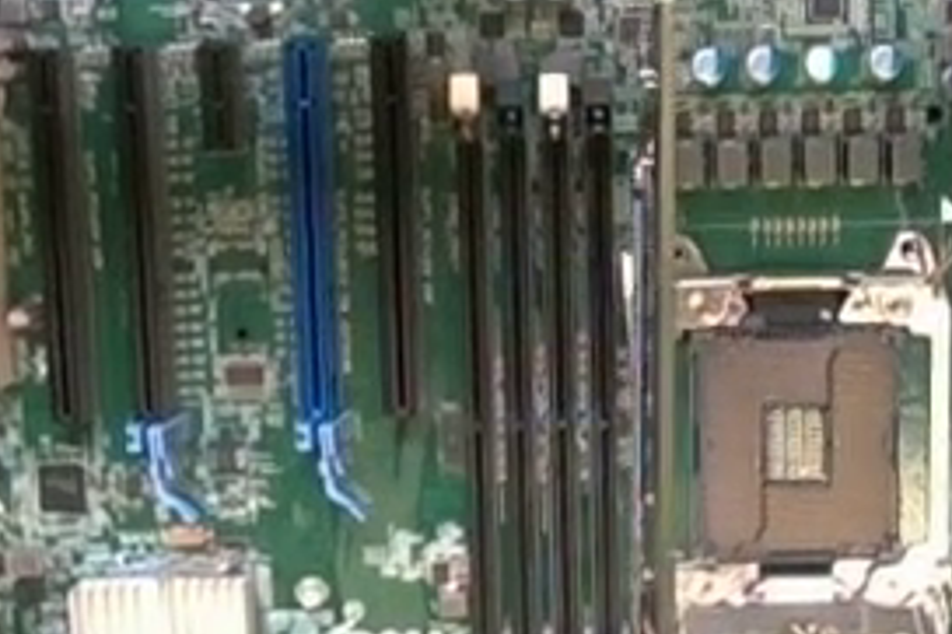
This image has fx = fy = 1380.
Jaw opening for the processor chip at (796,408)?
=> 49 millimeters
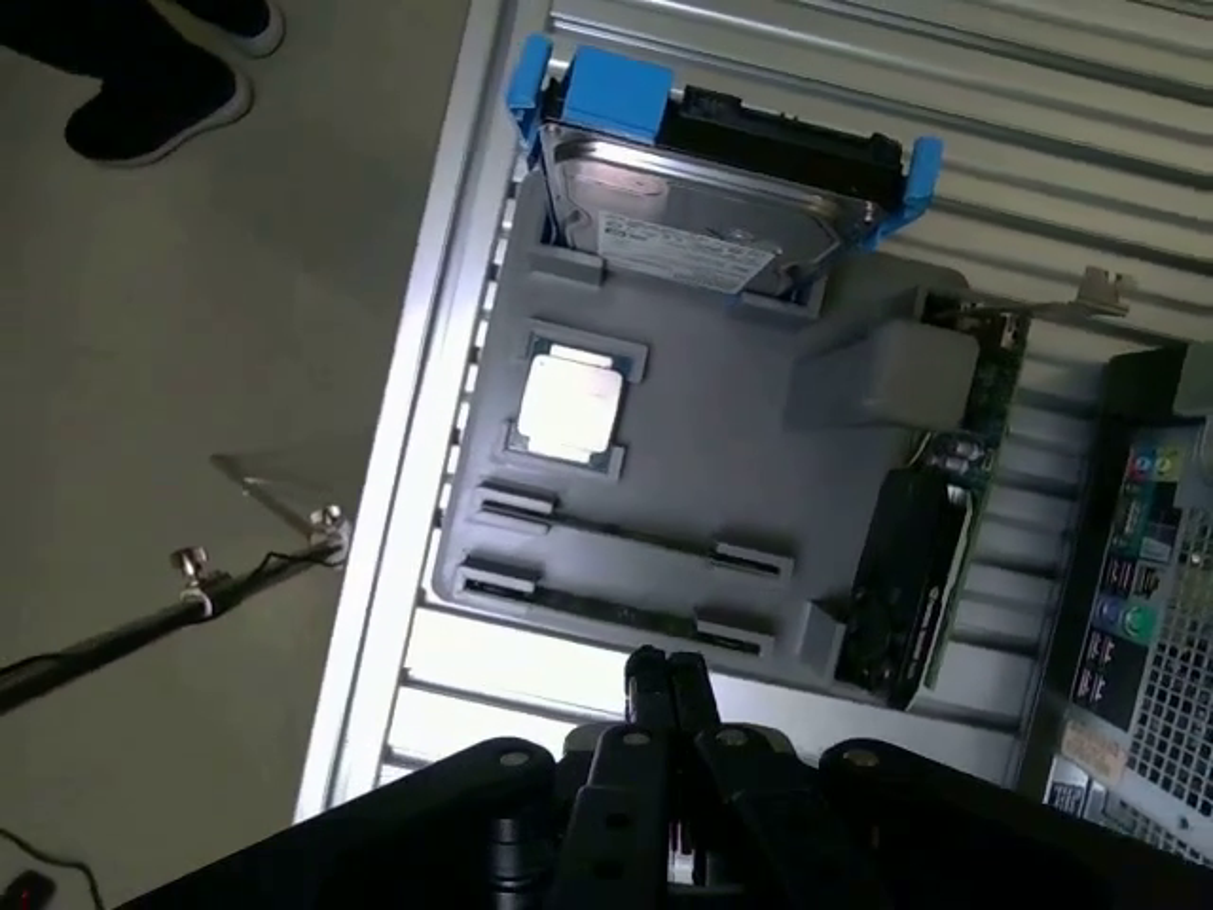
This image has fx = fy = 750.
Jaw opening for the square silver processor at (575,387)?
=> 43 millimeters
